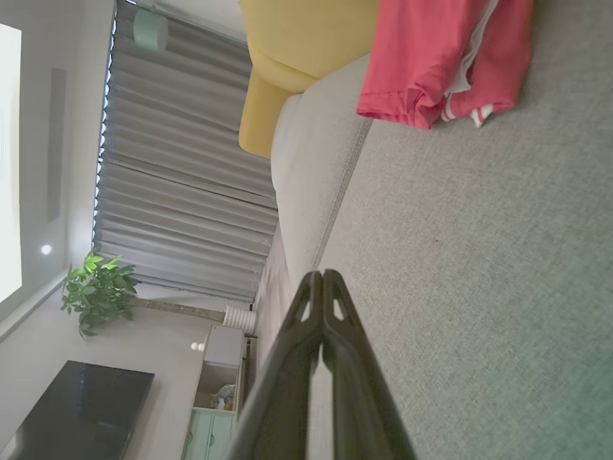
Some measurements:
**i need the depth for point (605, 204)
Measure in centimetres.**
~10.9 cm

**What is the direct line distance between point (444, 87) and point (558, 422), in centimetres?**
~16.1 cm

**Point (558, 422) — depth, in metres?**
~0.103 m

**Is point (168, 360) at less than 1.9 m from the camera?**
No

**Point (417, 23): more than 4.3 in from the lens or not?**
Yes

